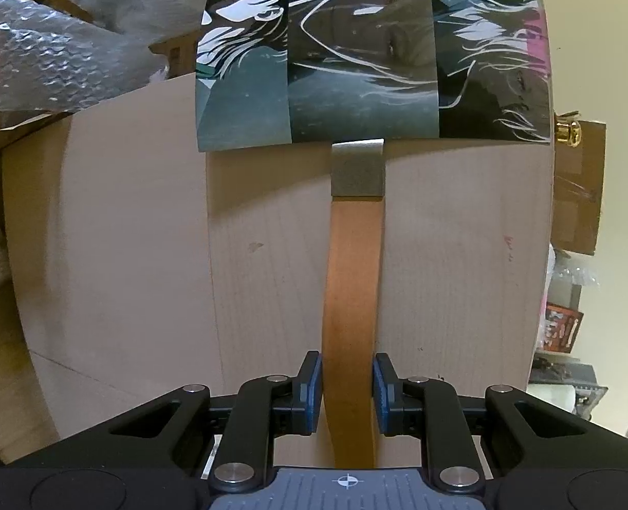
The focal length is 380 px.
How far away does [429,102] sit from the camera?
0.138m

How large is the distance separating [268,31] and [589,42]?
0.701m

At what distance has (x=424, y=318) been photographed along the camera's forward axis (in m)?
0.160

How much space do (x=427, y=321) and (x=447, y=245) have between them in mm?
35

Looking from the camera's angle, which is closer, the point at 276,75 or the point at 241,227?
the point at 276,75

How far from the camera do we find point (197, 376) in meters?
0.407

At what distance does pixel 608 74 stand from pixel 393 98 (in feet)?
2.216

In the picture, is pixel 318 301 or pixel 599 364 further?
pixel 599 364

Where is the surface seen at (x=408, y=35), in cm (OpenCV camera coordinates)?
(3.6, -9.0, 13.3)

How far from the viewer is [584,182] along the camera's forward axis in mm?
423

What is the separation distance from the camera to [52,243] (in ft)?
1.556

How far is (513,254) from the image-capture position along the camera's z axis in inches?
5.57

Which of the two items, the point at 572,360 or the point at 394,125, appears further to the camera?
the point at 572,360

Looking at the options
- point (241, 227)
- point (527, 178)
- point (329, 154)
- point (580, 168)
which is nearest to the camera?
point (527, 178)

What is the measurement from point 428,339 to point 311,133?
0.102 meters

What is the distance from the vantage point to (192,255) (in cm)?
37.8

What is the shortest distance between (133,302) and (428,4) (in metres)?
0.426

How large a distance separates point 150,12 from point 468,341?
662 millimetres

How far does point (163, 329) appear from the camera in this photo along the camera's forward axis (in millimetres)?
413

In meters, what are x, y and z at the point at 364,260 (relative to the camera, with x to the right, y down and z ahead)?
(0.021, 0.002, 0.156)

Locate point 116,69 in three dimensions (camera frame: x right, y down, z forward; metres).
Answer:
(-0.290, -0.269, 0.453)

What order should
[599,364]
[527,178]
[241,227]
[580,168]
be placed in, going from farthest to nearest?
[599,364] > [580,168] > [241,227] > [527,178]

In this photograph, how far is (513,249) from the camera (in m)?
0.141
